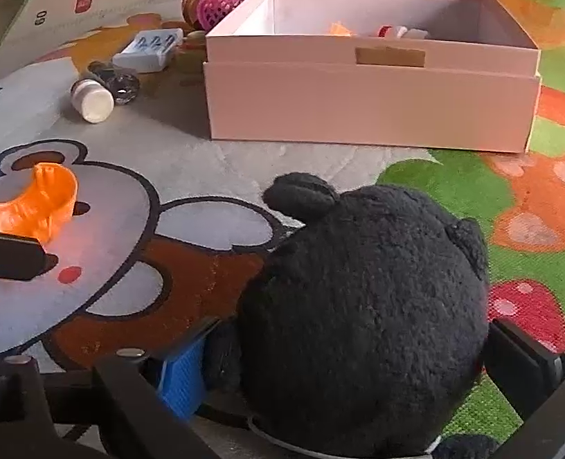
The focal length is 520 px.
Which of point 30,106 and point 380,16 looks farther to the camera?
point 380,16

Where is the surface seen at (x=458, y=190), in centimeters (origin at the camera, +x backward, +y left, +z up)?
(-26.5, -9.4, 2.0)

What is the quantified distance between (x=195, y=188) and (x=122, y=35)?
0.310 m

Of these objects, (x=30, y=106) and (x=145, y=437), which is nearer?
(x=145, y=437)

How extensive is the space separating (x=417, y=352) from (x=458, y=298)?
17mm

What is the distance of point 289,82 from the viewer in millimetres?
287

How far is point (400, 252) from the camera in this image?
0.389 ft

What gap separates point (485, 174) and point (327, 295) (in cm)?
19.6

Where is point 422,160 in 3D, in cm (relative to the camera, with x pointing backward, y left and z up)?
(-29.0, -8.1, 4.0)

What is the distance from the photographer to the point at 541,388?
9.0cm

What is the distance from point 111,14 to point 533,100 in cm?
70.1

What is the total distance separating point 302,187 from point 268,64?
16.7 centimetres

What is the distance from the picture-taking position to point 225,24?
309 mm

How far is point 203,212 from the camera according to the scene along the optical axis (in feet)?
0.863

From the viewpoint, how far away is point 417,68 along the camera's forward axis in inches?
10.60

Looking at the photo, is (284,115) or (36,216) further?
(284,115)

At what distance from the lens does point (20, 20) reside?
2.686 feet

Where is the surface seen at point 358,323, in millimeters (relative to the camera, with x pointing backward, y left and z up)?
(-110, -16, -21)

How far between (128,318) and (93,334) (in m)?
0.017

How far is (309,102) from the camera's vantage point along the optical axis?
293 millimetres

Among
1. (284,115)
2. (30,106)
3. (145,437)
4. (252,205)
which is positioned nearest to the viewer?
(145,437)

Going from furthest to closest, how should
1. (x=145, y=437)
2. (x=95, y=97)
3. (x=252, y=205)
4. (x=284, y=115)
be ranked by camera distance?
(x=95, y=97), (x=284, y=115), (x=252, y=205), (x=145, y=437)

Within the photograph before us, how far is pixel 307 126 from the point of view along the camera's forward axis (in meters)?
0.303
